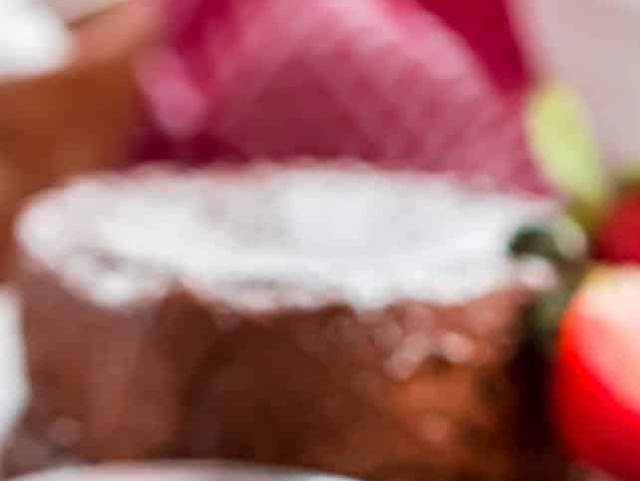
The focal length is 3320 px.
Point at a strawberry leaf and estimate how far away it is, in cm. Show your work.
Location: (567, 151)
Edge pixels: (544, 88), (594, 225)
Apparent size = sqrt((594 - 544)**2 + (225 - 88)**2) = 146 px
Real size ~ 1.8 cm
Distance = focal length * real size / apparent size = 3320 * 1.8 / 146 = 40.9 cm
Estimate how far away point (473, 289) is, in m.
0.384
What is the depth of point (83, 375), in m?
0.391
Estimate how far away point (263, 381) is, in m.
0.382
